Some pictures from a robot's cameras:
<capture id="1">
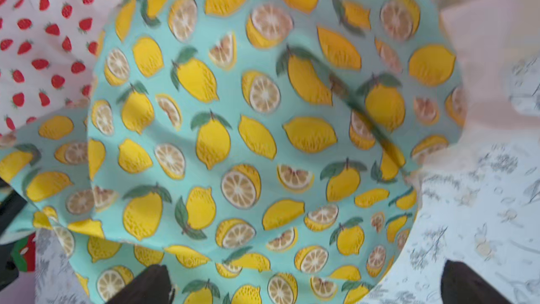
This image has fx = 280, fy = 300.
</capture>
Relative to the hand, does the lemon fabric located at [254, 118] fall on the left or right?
The answer is left.

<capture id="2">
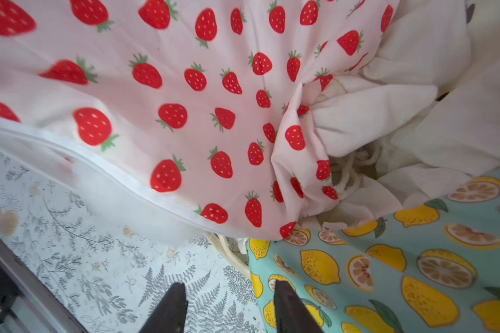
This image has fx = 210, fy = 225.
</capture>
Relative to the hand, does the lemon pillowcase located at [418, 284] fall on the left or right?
Going by the photo, right.

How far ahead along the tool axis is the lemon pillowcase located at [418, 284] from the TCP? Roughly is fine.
Approximately 1 centimeter.

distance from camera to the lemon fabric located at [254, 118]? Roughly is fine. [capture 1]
Around 14 centimeters.

